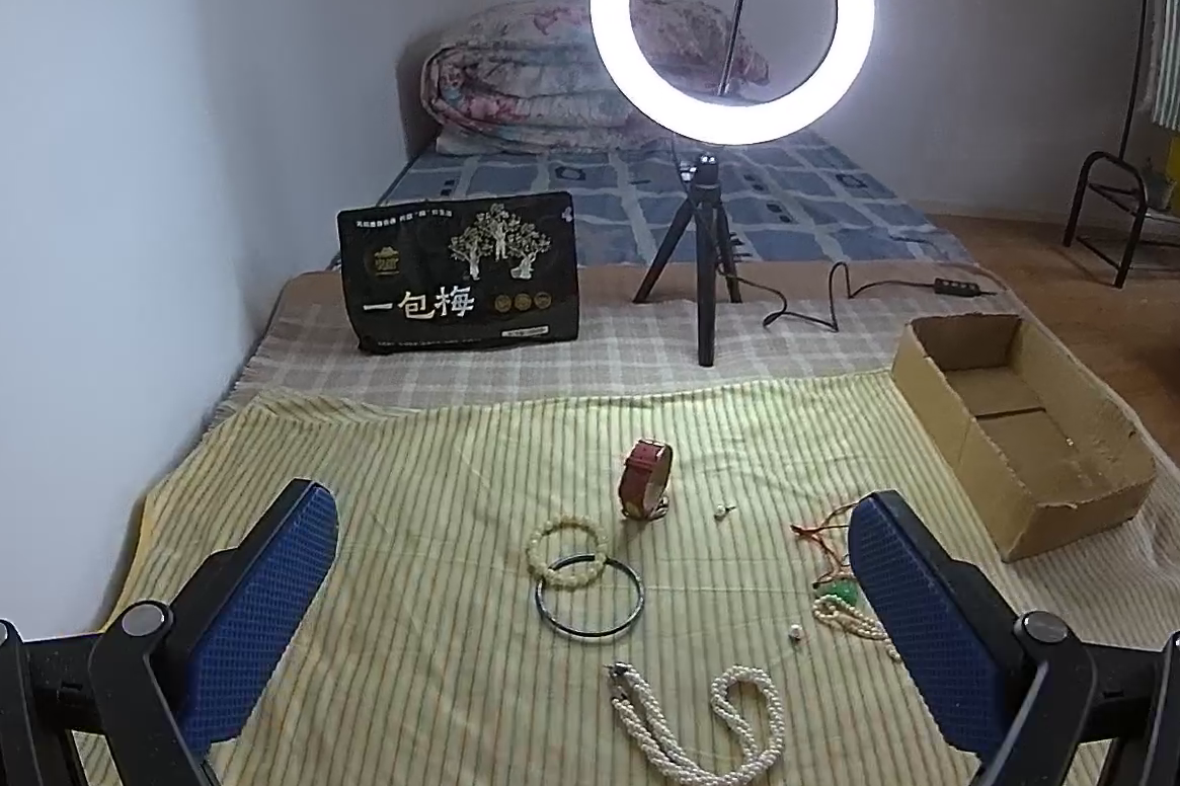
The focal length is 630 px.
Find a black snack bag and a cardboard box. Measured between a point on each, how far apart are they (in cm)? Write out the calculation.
Black snack bag: at (434, 274), depth ≈ 60.2 cm
Cardboard box: at (1047, 458), depth ≈ 44.3 cm
Difference across the image ≈ 59.5 cm
Depth difference = 60.2 − 44.3 = 15.9 cm
Total distance = √(difference across the image² + depth difference²) = √(59.5² + 15.9²) = 61.6 cm
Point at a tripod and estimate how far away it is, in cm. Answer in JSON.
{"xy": [704, 197], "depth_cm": 60.5}
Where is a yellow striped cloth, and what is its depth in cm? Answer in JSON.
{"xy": [422, 722], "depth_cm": 29.2}
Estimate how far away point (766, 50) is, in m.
1.679
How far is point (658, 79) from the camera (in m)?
0.534
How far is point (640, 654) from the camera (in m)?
0.337
